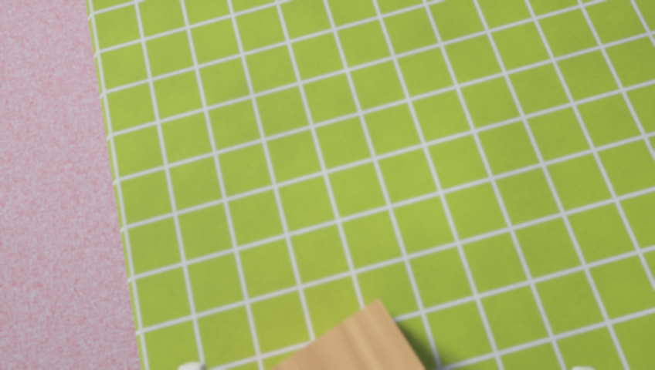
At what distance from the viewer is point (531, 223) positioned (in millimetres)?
129

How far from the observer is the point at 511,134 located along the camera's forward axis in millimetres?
136

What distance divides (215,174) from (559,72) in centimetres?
9.5

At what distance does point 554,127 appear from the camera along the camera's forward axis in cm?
13.5

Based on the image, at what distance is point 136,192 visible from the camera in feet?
0.455

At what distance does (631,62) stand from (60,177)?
122.4cm

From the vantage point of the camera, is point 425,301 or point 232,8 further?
point 232,8

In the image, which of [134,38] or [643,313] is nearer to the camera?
[643,313]

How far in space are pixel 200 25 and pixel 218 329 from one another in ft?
0.280

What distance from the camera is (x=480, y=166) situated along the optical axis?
134mm

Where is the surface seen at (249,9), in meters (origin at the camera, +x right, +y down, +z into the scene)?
(-0.022, -0.051, 0.152)

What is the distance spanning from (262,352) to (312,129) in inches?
2.27

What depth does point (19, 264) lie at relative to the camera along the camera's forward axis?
1.115 metres

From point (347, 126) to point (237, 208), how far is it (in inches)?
1.42

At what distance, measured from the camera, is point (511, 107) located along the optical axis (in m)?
0.138

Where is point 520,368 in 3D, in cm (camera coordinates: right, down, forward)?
(4.4, 4.2, 12.0)

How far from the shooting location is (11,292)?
109.9 cm

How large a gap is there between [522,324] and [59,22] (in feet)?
4.648

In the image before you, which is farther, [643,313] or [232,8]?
[232,8]

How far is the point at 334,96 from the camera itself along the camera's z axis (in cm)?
14.2

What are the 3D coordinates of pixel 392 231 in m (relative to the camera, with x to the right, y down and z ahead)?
(0.016, 0.012, 0.131)
